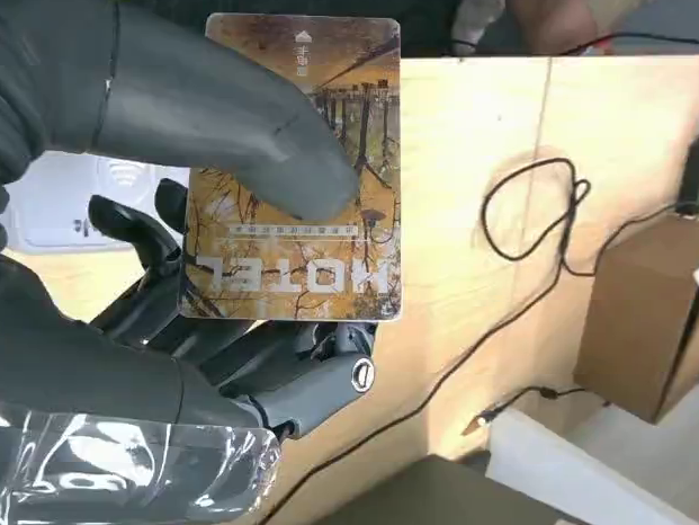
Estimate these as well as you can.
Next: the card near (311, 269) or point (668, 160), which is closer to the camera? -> The card near (311, 269) is closer to the camera.
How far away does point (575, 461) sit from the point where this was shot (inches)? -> Depth: 21.7 in.
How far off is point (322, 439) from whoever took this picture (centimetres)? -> Approximately 43.5 cm.
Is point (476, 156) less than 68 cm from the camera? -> yep
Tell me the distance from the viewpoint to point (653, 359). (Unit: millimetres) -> About 644 mm from the camera.
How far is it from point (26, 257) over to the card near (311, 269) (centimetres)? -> Around 18.0 cm.
